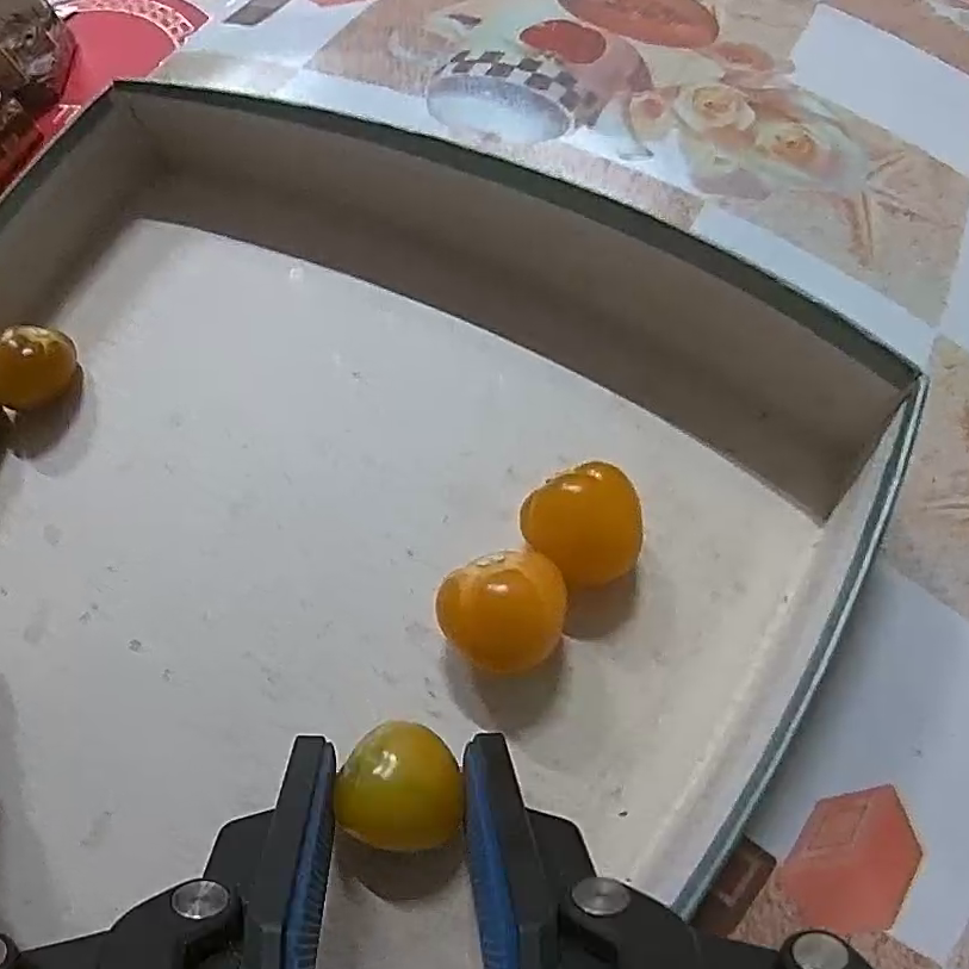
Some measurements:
(1) What would you say the width of the yellow tomato at [502, 608] is (centimetres)? Number only.
Solution: 2
(2) Could you work out the distance between the yellow-green fruit at [402, 786] and the yellow tomato at [502, 608] (centimetres)? Number only.
Solution: 3
